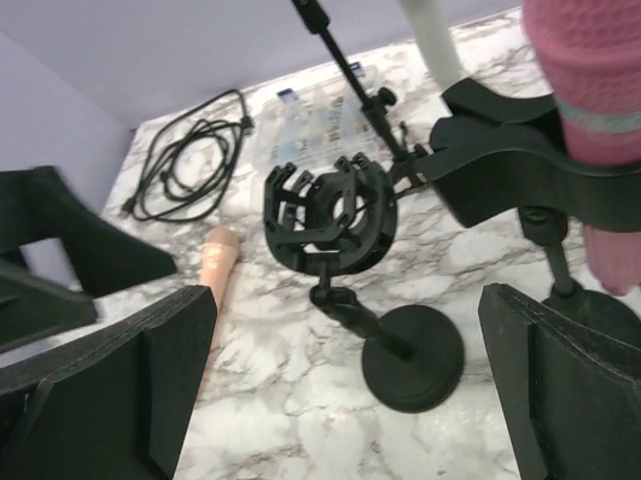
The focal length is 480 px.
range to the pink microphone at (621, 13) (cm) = 10
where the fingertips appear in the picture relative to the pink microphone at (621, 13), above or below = below
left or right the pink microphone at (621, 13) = right
